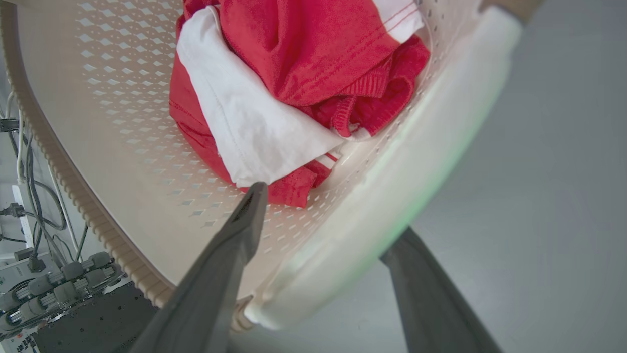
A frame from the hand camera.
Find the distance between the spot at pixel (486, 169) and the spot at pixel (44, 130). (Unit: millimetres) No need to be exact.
325 millimeters or so.
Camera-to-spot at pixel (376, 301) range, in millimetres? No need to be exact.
243 millimeters, roughly.
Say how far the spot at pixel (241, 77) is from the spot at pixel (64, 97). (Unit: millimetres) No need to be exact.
About 146 millimeters, straight-line.
